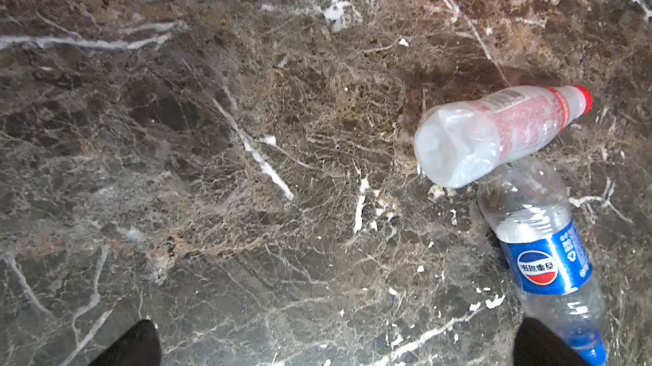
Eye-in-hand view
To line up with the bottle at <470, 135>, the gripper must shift right.
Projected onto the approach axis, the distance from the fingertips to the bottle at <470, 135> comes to 154 mm.
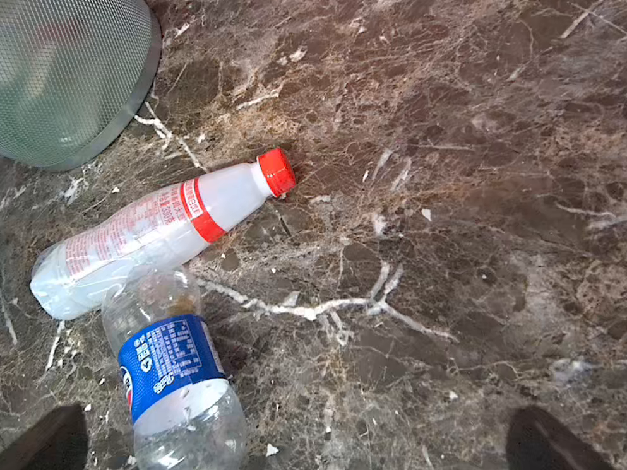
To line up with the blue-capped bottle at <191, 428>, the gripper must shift left.
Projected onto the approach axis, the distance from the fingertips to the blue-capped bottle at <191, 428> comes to 87 mm.
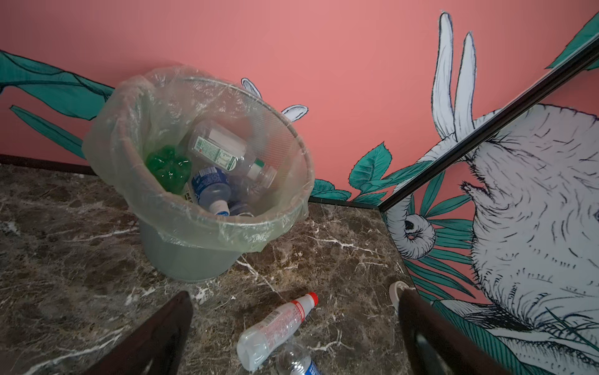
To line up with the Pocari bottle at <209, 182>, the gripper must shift left.
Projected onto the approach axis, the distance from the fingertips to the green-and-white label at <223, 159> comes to 298 mm.
